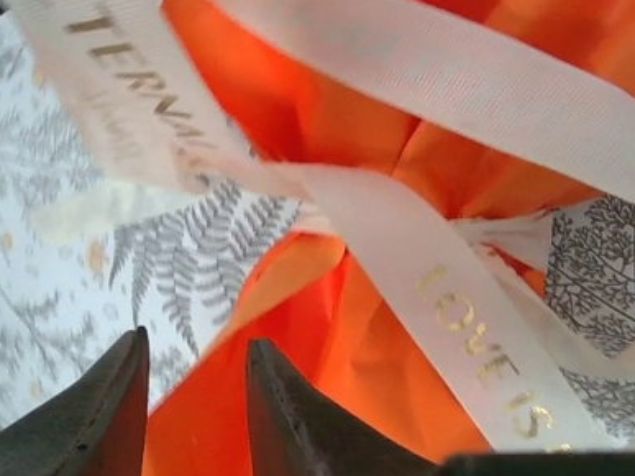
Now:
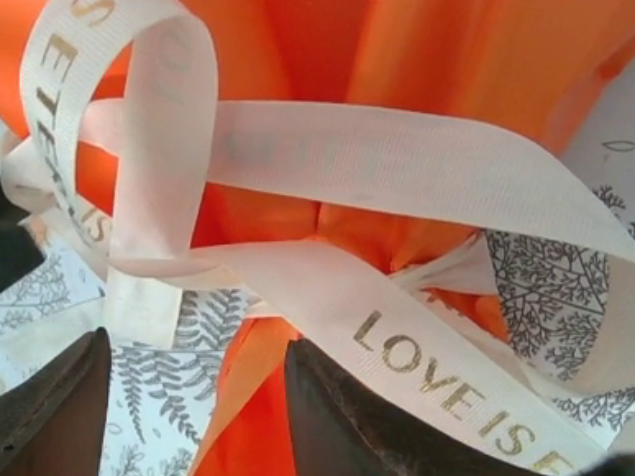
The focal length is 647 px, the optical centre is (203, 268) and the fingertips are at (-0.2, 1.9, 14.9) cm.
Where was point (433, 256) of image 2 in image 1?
[502, 215]
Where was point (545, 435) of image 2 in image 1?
[562, 423]
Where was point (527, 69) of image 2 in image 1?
out of view
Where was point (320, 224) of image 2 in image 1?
[403, 157]
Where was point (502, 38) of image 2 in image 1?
out of view
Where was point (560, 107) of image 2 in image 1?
out of view
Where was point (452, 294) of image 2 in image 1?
[508, 257]
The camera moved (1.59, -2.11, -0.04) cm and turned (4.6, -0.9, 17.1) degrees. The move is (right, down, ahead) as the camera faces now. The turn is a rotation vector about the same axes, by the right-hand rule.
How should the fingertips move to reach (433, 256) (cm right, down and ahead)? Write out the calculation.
Same point in image 1: (502, 215)
Lens distortion: small
With the camera's turn undone = (502, 215) rotated by (-4.6, 0.9, -17.1) degrees = (490, 179)
Disparity in y = 179 - 256 = -77 px
Pixels from centre = 179 - 268 = -89 px
Depth = (focal length × move down - pixels from centre × move ahead) / disparity = (647 × (-2.11) - (-89) × (-0.04)) / (-77) = (-1365.17 - 3.56) / (-77) = -1368.73 / (-77) = 17.8 cm
Right of the camera = (x - centre x) × depth / focal length = (433 - 203) × 17.8 / 647 = 6.3 cm
Down from the camera = (y - centre y) × depth / focal length = (256 - 268) × 17.8 / 647 = -0.3 cm
Offset = (right, down, depth) - fingertips = (6.3, -0.3, 17.8) - (-0.2, 1.9, 14.9) = (6.5, -2.2, 2.9) cm
Is that point where the fingertips would close? no
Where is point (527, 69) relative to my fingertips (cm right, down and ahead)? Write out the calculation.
Same point in image 1: out of view, so can't triangulate
Depth by eye ≈ 13.6 cm
Right of the camera = (x - centre x) × depth / focal length = (527 - 203) × 13.6 / 647 = 6.8 cm
Down from the camera = (y - centre y) × depth / focal length = (69 - 268) × 13.6 / 647 = -4.2 cm
Offset = (right, down, depth) - fingertips = (6.8, -4.2, 13.6) - (-0.2, 1.9, 14.9) = (7.0, -6.1, -1.3) cm
Is that point where the fingertips would close? no
